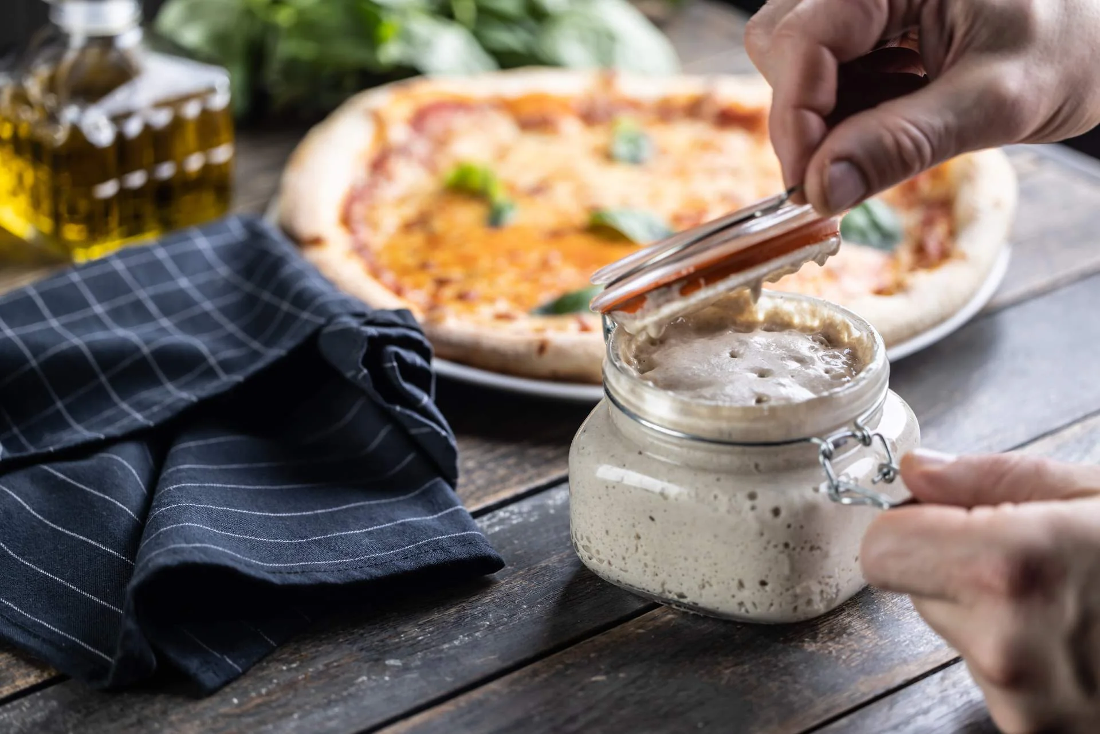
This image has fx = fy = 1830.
What's the range from the camera to the jar glass lid at pixel (714, 262)? Round it.
0.54 metres
The point at (576, 167) and the point at (67, 525): which is further from the camera?
the point at (576, 167)
Does the pizza at pixel (592, 200) sit beyond the 2 metres mark from the camera? (Y/N)
N
If I'm looking through this camera, how far away is the point at (532, 448)? Round it.
0.66 metres
I need to know if the point at (258, 509) is closer than 0.4 metres to the camera. (Y/N)
N
If you stretched a string from the pizza at pixel (592, 200) straight to the jar glass lid at pixel (714, 262), how long would it be? Round it.
0.29 metres
